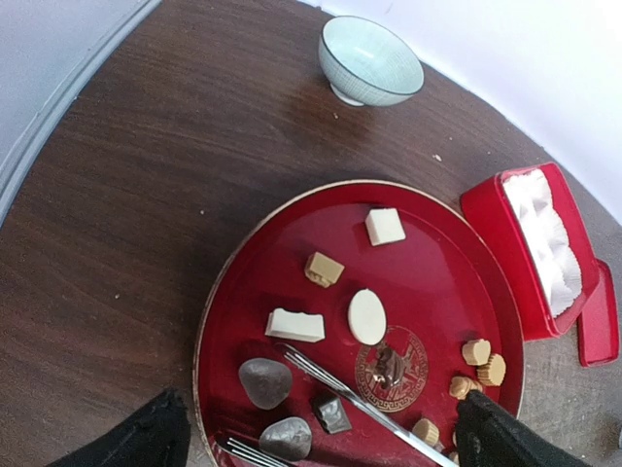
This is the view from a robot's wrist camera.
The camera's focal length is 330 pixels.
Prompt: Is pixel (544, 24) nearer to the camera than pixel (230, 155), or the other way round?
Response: pixel (230, 155)

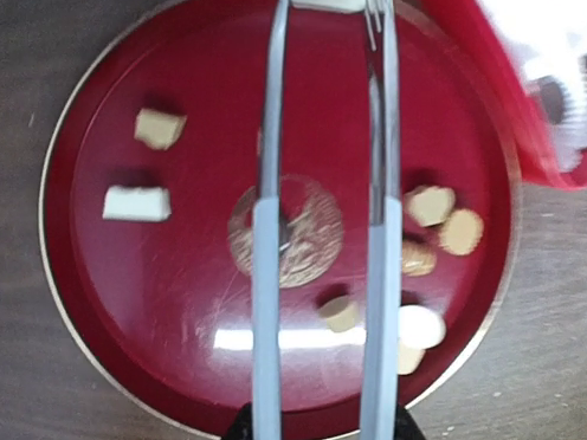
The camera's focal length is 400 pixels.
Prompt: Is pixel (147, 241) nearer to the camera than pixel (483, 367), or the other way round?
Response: pixel (147, 241)

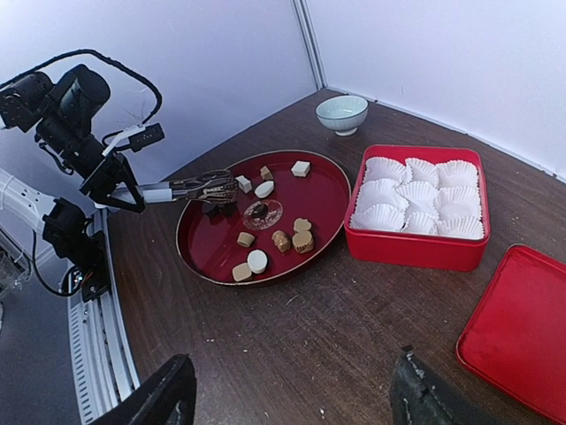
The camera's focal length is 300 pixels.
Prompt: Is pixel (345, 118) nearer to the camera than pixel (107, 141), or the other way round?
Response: pixel (107, 141)

